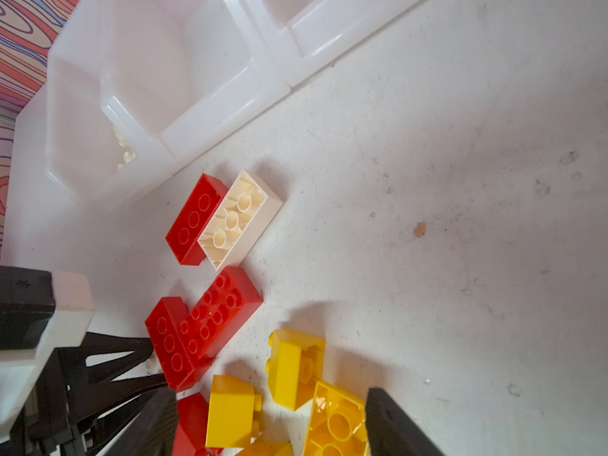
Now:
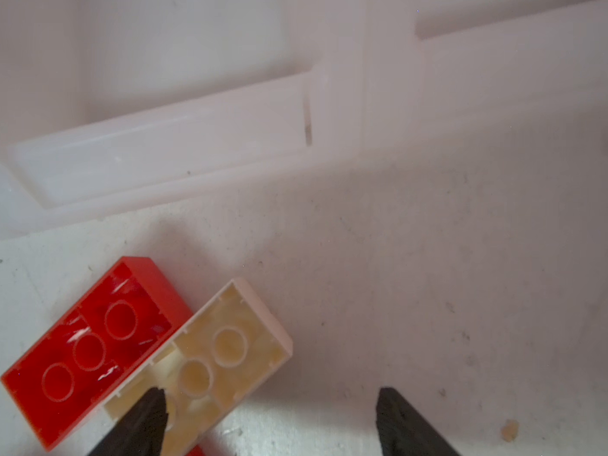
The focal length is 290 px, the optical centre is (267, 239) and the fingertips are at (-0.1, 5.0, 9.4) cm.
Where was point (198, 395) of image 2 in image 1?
[232, 228]
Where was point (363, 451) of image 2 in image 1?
[327, 260]
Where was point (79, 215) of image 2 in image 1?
[185, 157]
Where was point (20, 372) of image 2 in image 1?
[171, 234]
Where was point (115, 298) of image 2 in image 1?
[201, 193]
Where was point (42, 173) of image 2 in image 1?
[171, 140]
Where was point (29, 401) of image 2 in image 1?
[174, 246]
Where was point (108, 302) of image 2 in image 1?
[199, 196]
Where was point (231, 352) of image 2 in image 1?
[245, 205]
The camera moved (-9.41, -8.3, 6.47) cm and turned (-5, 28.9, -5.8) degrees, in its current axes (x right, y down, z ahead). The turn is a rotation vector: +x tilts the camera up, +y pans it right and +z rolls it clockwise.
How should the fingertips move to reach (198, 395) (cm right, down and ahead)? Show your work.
In image 1: (232, 228)
Lens distortion: small
Corrected for the turn = (232, 228) rotated by (5, -28.9, 5.8) degrees = (60, 184)
Shift in y = 184 − 395 = -211 px
Pixels from centre = 184 − 239 = -55 px
Depth = (focal length × move down − pixels from centre × move ahead) ÷ shift = (290 × (-8.3) − (-55) × 6.47) ÷ (-211) = (-2407 − (-355.85)) ÷ (-211) = -2051.15 ÷ (-211) = 9.7 cm
Right of the camera ≈ -2.3 cm
Down from the camera ≈ 4.9 cm
Offset = (right, down, depth) − fingertips = (-2.3, 4.9, 9.7) − (-0.1, 5.0, 9.4) = (-2.2, -0.1, 0.3) cm
If I closed now, would that point be between the fingertips? maybe
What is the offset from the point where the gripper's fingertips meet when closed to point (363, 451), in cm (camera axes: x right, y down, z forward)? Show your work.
In image 1: (327, 260)
Lens distortion: small
Corrected for the turn = (327, 260) rotated by (5, -28.9, 5.8) degrees = (176, 233)
Shift in y = 233 − 451 = -218 px
Pixels from centre = 233 − 239 = -6 px
Depth = (focal length × move down − pixels from centre × move ahead) ÷ shift = (290 × (-8.3) − (-6) × 6.47) ÷ (-218) = (-2407 − (-38.82)) ÷ (-218) = -2368.18 ÷ (-218) = 10.9 cm
Right of the camera ≈ 3.7 cm
Down from the camera ≈ 7.5 cm
Offset = (right, down, depth) − fingertips = (3.7, 7.5, 10.9) − (-0.1, 5.0, 9.4) = (3.8, 2.5, 1.5) cm
If I closed now, would that point be between the fingertips? no
